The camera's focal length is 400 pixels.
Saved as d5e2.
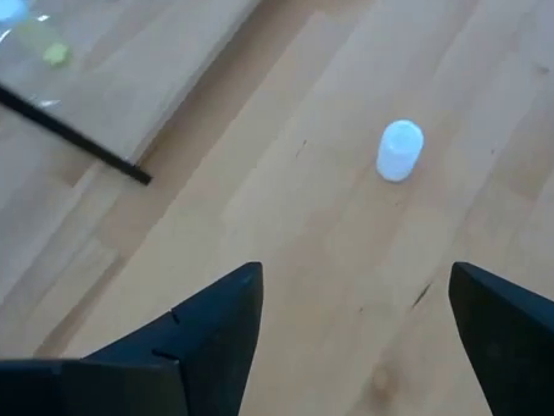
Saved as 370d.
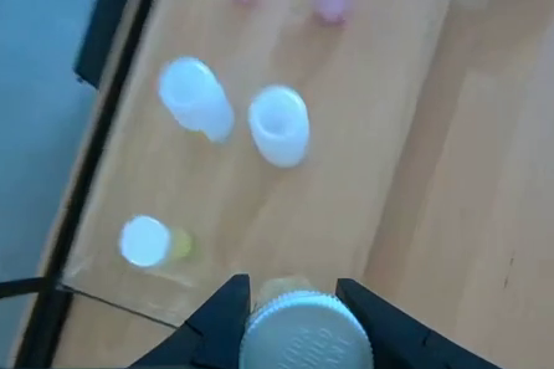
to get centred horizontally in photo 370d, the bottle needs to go right.
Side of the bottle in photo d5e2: right.
